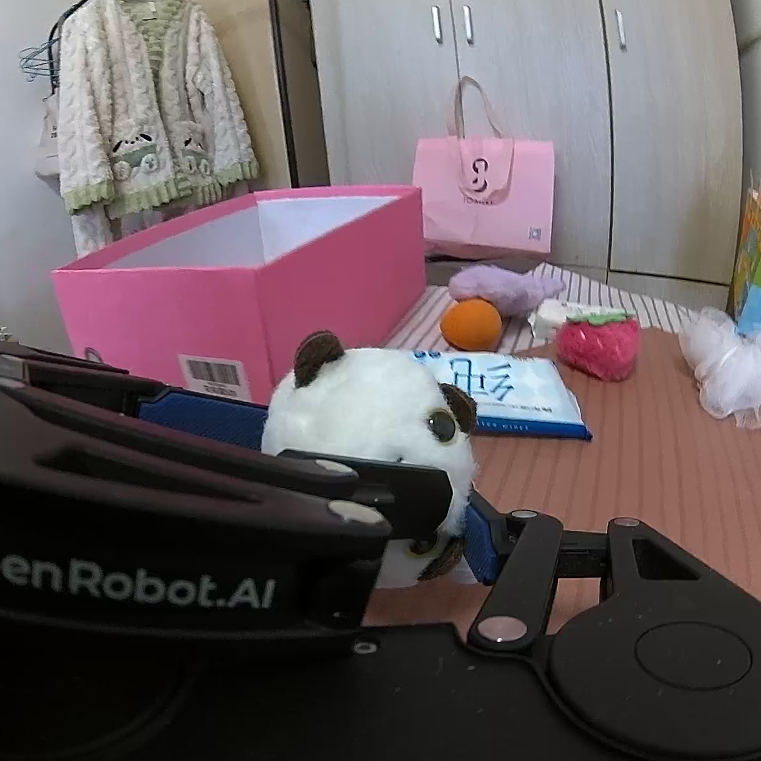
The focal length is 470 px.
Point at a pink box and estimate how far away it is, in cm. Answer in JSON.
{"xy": [211, 297], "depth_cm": 23.2}
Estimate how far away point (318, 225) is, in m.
0.50
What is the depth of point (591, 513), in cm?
20.7
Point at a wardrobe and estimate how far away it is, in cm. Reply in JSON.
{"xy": [601, 51], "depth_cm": 73.7}
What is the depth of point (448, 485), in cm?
10.6
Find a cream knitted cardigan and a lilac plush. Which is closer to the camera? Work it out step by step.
Cream knitted cardigan: at (152, 128), depth ≈ 94.4 cm
Lilac plush: at (514, 295), depth ≈ 35.6 cm
Depths: 35.6 < 94.4
Closer to the camera: lilac plush
